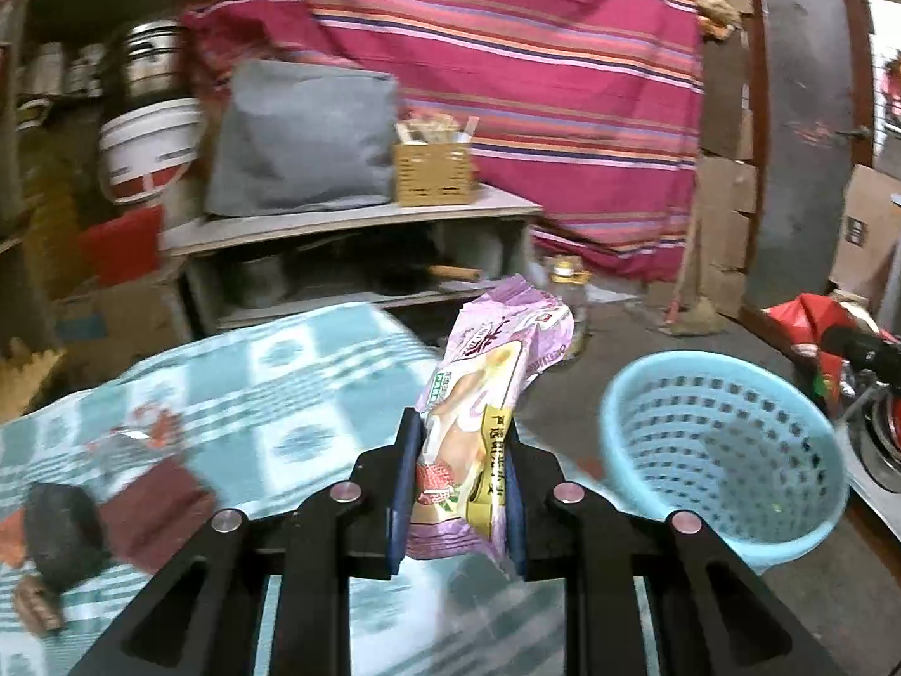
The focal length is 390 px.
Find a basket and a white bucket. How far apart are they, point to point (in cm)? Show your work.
Basket: at (432, 172), depth ≈ 75.9 cm
White bucket: at (146, 146), depth ≈ 64.0 cm
Difference in the image plane ≈ 69.2 cm
Depth difference = 75.9 − 64.0 = 11.9 cm
Straight-line distance = √(difference in the image plane² + depth difference²) = √(69.2² + 11.9²) = 70.2 cm
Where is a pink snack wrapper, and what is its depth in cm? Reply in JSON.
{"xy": [513, 333], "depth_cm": 12.9}
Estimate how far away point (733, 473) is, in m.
0.350
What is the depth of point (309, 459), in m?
0.281
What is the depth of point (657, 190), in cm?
129.3
